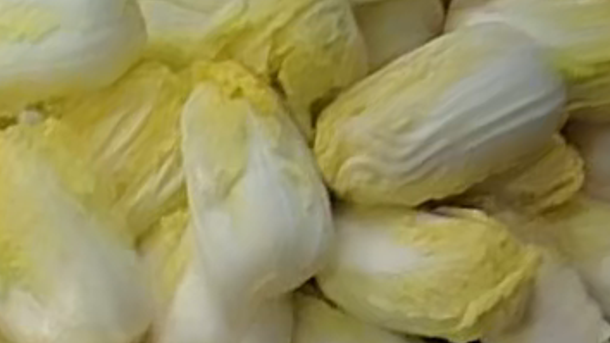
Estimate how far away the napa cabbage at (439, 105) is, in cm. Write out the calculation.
Edge pixels: (324, 181), (550, 58)
True span ≈ 14.4 cm
Span in the image = √((550 − 324)² + (181 − 58)²) = 257 px
Focal length ≈ 1150 px
Depth = focal length × true span / span in the image = 1150 × 14.4 / 257 = 64.4 cm
